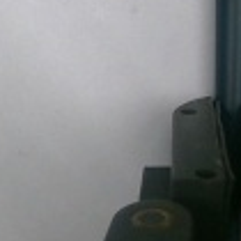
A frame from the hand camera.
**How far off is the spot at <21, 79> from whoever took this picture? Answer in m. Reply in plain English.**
Seen from the camera, the spot at <21, 79> lies at a depth of 0.107 m.

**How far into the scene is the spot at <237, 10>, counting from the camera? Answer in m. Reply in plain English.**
From the viewpoint of this photo, the spot at <237, 10> is 0.096 m away.

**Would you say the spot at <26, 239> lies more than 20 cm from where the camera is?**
No

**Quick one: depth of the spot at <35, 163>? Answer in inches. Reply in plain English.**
The spot at <35, 163> appears at a camera distance of 4.3 in.

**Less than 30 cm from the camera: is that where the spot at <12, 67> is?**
Yes

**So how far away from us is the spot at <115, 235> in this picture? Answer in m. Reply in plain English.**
From the lens, the spot at <115, 235> is about 0.066 m away.

